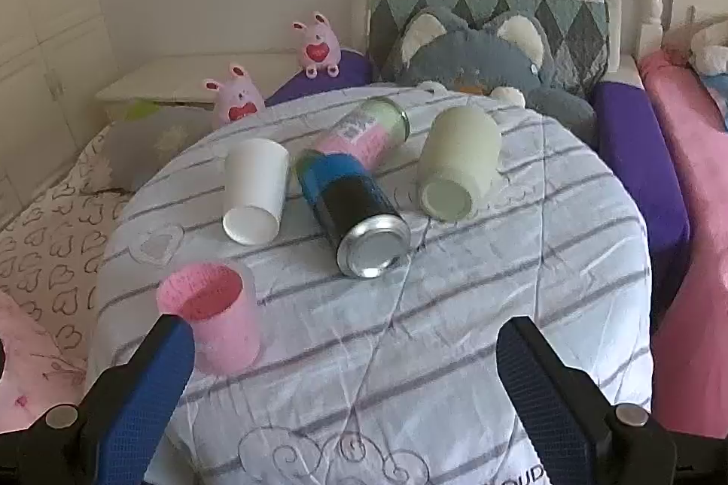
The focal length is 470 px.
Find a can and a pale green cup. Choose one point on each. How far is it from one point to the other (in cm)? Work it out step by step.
Can: at (366, 234), depth ≈ 36.0 cm
Pale green cup: at (458, 163), depth ≈ 40.6 cm
Offset in the image plane ≈ 10.4 cm
Depth offset = 40.6 − 36.0 = 4.6 cm
Straight-line distance = √(offset in the image plane² + depth offset²) = √(10.4² + 4.6²) = 11.4 cm
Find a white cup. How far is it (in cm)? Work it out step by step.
Position in the image: (257, 163)
Opposite edges: (253, 244), (258, 137)
Span in pixels = √((258 − 253)² + (244 − 137)²) = 107 px
Physical span ≈ 10.7 cm
Distance = focal length × physical span / span in pixels = 470 × 10.7 / 107 = 47.0 cm
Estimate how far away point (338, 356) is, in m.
0.32
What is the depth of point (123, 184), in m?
1.36
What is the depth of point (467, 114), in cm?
45.0
